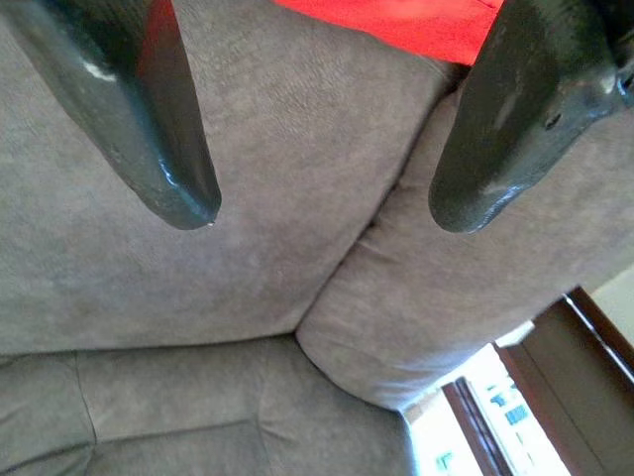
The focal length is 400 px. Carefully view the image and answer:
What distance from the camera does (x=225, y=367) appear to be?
61.9 cm

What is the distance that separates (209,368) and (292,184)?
14.19 inches

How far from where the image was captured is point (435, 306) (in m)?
0.488

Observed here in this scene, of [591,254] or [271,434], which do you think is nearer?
[591,254]

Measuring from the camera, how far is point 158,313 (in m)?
0.519

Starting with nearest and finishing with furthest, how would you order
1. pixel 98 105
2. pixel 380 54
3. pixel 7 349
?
pixel 98 105, pixel 380 54, pixel 7 349

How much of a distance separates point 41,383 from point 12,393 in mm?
30

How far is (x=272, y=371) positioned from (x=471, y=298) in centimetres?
34.2

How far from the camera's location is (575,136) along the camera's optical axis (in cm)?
6.5

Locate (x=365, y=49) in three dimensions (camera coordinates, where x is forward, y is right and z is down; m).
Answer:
(0.302, 0.036, -0.139)

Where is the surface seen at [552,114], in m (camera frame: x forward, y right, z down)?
(0.061, 0.036, -0.018)

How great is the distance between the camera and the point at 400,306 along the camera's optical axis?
0.513 metres

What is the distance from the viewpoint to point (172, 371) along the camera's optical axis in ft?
1.933

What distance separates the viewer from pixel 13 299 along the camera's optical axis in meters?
0.423

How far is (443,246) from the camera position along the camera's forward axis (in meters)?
0.427

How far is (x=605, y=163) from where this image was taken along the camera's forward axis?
315 mm

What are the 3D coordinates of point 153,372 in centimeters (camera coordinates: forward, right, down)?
(58.0, -24.0, 20.2)

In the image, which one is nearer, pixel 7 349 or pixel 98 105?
pixel 98 105

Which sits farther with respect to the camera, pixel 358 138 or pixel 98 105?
pixel 358 138

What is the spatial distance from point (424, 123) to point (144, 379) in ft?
1.667

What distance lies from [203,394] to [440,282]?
1.252ft

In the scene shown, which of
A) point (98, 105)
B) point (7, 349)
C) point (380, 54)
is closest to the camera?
point (98, 105)

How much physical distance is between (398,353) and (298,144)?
35.7cm
